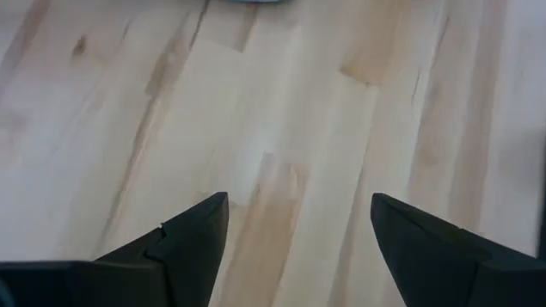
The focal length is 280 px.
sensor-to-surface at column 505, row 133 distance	287 mm
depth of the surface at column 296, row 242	239 mm
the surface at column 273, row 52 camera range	260 mm
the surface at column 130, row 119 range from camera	232 mm
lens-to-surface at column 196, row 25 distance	253 mm
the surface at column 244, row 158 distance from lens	241 mm
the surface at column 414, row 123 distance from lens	271 mm
